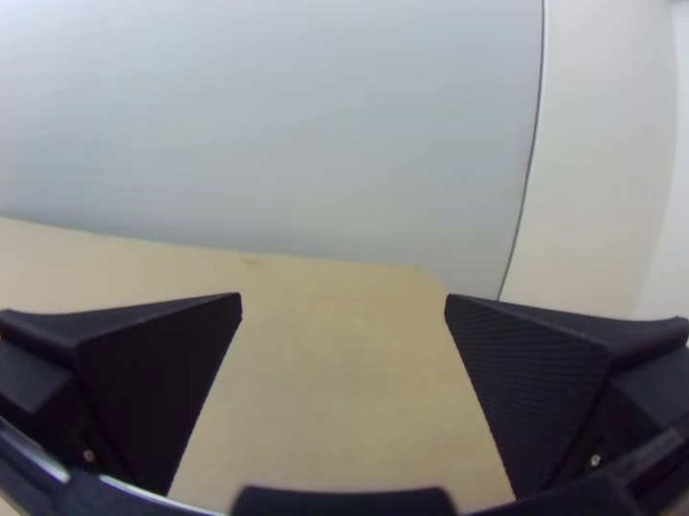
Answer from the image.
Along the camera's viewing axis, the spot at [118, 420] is 5 centimeters out.
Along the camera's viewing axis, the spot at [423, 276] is 56 centimeters out.
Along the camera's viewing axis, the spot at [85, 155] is 48 centimeters out.
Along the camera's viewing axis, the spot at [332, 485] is 18 centimeters out.
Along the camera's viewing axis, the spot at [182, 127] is 51 centimeters out.
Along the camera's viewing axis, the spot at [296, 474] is 19 centimeters out.
